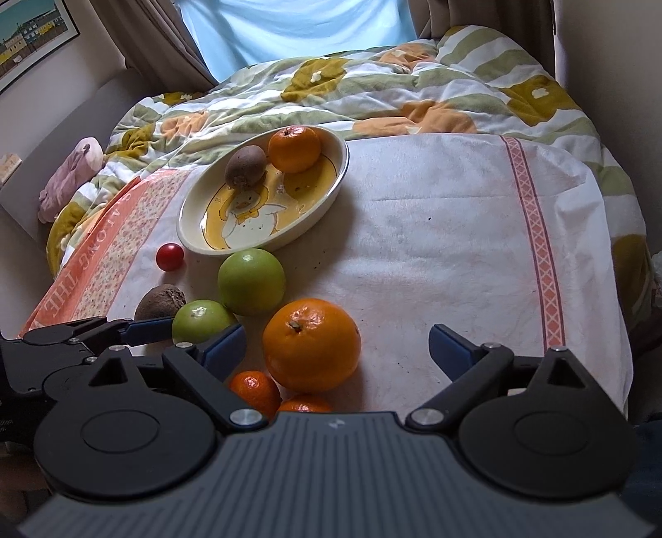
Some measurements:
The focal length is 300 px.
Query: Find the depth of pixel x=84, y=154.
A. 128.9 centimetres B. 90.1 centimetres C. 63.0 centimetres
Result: B
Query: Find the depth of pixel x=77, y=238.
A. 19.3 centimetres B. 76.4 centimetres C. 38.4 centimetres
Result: B
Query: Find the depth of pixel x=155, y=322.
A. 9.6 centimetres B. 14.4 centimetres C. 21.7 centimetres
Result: C
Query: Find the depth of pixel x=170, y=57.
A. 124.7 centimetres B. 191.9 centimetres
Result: A
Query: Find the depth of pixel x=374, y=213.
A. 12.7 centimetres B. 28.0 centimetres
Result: B
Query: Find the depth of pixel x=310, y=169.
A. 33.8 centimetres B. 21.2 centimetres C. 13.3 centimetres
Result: A
